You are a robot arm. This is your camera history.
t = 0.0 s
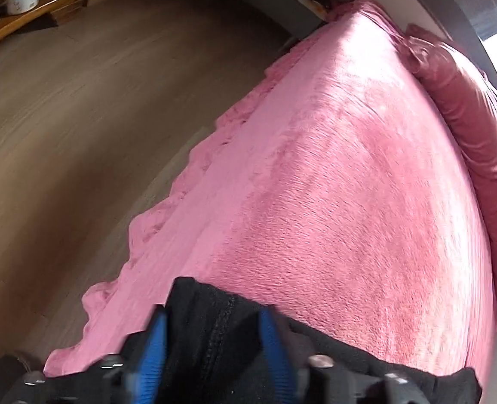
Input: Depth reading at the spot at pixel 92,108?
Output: 55.6 cm.
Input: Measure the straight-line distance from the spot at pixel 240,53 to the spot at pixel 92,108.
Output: The distance is about 62.6 cm.
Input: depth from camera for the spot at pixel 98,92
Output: Approximately 57.7 cm.
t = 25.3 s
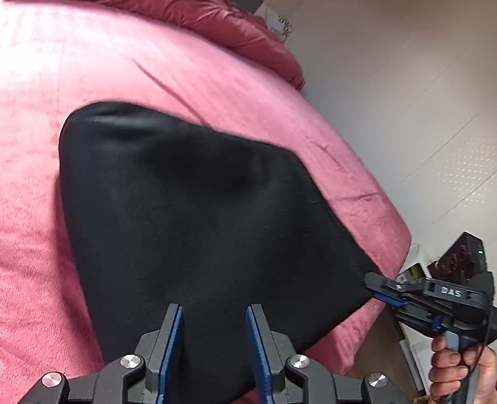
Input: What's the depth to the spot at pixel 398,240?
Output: That's 90.0 cm.
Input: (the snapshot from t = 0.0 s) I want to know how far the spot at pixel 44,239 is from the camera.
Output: 41.6 cm, roughly.
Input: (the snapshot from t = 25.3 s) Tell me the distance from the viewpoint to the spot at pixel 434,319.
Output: Close to 22.5 cm.
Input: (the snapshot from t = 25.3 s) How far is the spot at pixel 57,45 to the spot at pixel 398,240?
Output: Just about 116.7 cm.
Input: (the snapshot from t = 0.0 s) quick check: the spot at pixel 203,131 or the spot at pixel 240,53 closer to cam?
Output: The spot at pixel 203,131 is nearer the lens.
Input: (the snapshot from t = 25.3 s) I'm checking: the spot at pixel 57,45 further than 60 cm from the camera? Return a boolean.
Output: False
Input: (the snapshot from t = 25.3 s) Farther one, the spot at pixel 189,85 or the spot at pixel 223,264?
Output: I'd go with the spot at pixel 189,85.
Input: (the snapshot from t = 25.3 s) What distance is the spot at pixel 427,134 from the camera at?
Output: About 153.9 cm from the camera.
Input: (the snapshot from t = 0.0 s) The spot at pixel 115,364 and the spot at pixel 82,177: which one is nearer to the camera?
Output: The spot at pixel 115,364 is closer.
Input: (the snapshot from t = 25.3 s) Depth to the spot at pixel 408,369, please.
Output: I'd say 155.4 cm.
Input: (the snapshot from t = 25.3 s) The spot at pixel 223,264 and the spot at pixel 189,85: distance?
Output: 46.0 cm
